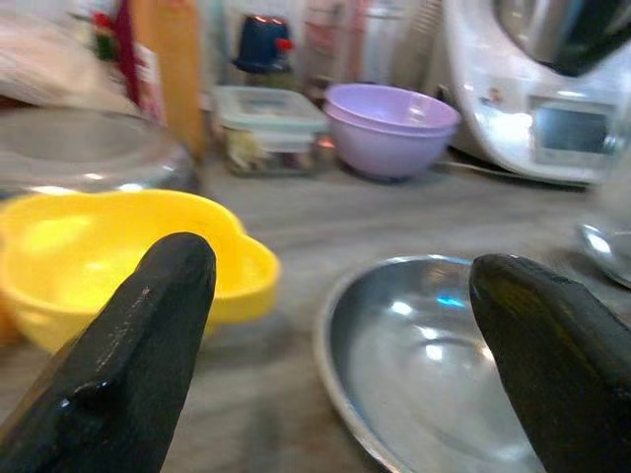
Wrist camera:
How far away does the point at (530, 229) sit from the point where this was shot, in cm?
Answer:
Approximately 38.4 cm
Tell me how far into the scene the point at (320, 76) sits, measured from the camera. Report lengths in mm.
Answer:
Approximately 503 mm
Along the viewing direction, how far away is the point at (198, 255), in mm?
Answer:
Approximately 90 mm
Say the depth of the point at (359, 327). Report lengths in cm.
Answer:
Approximately 21.9 cm
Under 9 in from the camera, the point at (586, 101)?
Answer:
No
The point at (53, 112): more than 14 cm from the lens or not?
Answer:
Yes
